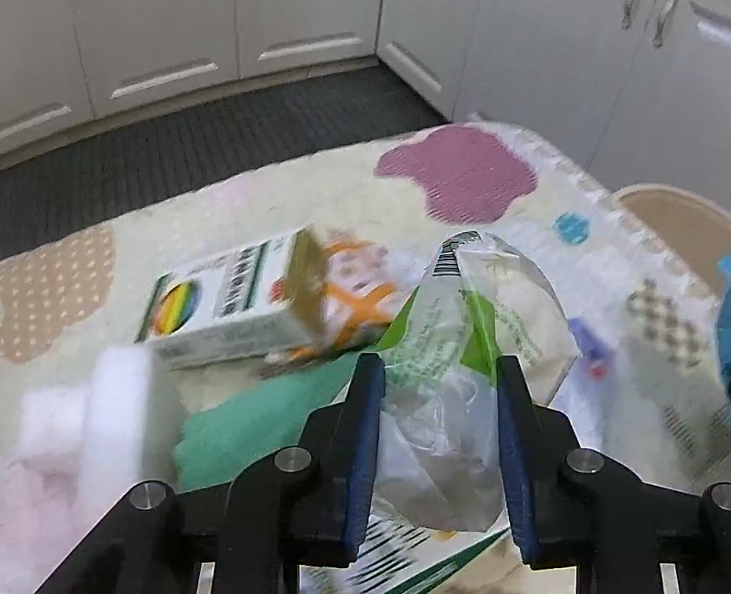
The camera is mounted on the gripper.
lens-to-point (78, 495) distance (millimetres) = 158
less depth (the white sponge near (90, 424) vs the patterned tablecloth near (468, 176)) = white sponge
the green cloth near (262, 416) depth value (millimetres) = 205
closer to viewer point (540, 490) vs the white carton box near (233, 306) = point (540, 490)
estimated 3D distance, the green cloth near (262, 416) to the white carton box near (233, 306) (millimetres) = 51
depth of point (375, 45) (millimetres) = 1437
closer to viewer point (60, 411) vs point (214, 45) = point (60, 411)
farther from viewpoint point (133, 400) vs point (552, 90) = point (552, 90)
